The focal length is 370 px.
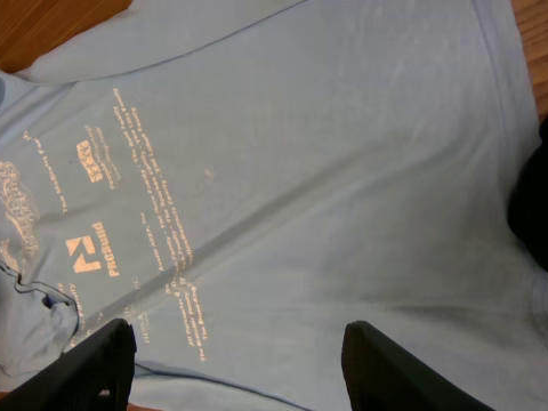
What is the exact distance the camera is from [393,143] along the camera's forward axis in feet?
0.767

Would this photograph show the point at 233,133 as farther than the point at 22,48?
No

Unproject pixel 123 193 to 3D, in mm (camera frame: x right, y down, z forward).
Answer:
(-137, -11, 326)

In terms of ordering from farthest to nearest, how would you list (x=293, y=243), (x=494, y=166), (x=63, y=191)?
(x=63, y=191), (x=293, y=243), (x=494, y=166)

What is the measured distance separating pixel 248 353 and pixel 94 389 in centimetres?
25.4

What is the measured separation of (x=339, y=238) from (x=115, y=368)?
19.6cm

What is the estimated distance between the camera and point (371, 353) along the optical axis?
79 millimetres

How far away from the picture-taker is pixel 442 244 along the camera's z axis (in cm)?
23.4

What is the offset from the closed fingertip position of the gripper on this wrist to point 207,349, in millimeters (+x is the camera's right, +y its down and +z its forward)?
(-50, 94, 229)

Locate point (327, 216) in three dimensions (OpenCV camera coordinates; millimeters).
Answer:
(35, 7, 258)

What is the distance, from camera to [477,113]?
21.4 cm

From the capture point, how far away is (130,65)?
0.294 meters

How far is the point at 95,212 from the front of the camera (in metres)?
0.346

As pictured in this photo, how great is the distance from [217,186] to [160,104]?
83 millimetres

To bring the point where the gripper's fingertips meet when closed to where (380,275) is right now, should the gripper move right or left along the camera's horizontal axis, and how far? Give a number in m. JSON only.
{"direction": "right", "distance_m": 0.079}

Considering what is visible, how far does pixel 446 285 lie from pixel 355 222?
0.066m

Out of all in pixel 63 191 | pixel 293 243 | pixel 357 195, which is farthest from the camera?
pixel 63 191

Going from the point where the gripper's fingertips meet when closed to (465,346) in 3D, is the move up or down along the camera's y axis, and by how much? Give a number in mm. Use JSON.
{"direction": "down", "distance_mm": 53}

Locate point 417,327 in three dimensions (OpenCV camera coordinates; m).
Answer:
(0.092, 0.079, 0.250)

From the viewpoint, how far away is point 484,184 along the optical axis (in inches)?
8.66

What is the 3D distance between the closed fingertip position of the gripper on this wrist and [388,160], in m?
0.174

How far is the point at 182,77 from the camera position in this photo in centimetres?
28.0

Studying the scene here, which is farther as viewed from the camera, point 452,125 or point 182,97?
point 182,97

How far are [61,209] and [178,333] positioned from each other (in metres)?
0.179

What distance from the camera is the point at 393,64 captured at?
225mm

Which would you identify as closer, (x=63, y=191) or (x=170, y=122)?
(x=170, y=122)

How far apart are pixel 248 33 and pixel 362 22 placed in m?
0.076
